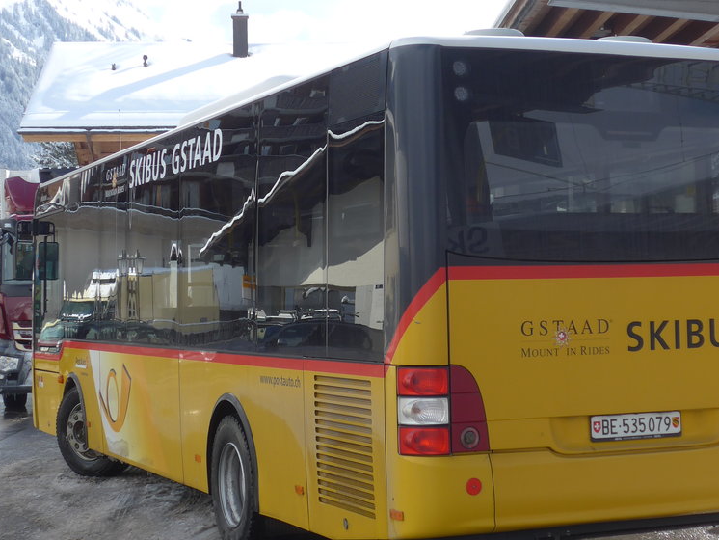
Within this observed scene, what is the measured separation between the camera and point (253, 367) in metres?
6.94

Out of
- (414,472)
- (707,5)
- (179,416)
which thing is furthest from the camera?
(707,5)

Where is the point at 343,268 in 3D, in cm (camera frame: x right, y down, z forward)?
(-8, -1, 599)

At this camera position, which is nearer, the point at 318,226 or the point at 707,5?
the point at 318,226

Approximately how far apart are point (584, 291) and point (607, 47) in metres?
1.21

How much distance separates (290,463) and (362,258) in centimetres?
132

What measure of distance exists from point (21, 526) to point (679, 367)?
199 inches

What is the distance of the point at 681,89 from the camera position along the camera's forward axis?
19.6 ft

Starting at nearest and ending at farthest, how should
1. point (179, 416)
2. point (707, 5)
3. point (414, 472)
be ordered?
point (414, 472) < point (179, 416) < point (707, 5)

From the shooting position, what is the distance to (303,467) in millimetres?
6309

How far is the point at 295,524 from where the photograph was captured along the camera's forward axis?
21.0 ft

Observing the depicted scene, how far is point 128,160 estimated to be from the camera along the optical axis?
9.63m

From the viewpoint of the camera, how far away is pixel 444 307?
5365 millimetres

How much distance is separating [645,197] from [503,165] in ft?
2.54

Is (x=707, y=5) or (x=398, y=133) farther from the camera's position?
(x=707, y=5)

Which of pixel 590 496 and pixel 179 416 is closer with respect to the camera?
pixel 590 496

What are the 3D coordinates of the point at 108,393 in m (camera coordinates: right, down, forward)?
(-2.05, 1.01, 10.01)

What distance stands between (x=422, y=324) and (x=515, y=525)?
1.01 m

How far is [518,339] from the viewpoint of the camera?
5.50m

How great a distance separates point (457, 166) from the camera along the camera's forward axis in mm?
5469

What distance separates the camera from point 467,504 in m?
5.39

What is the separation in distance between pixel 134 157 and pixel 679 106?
4.85 metres

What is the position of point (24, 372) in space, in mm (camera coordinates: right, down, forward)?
(-5257, 1612, 19271)
